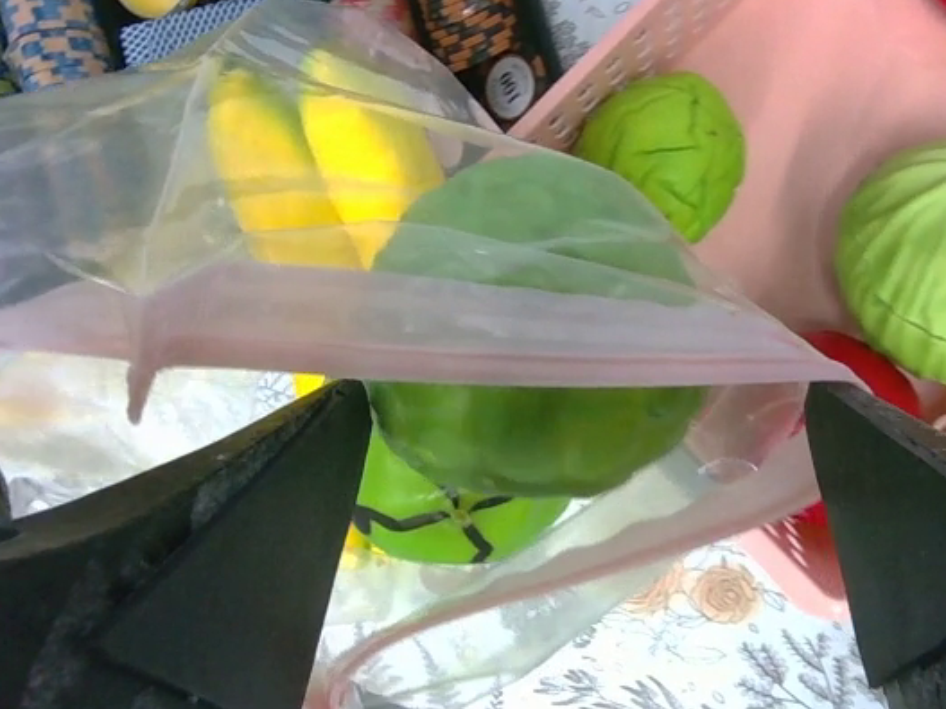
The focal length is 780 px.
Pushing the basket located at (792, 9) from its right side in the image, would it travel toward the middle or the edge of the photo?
The middle.
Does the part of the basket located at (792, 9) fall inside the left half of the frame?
No.
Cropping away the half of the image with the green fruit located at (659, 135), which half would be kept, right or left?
Left.
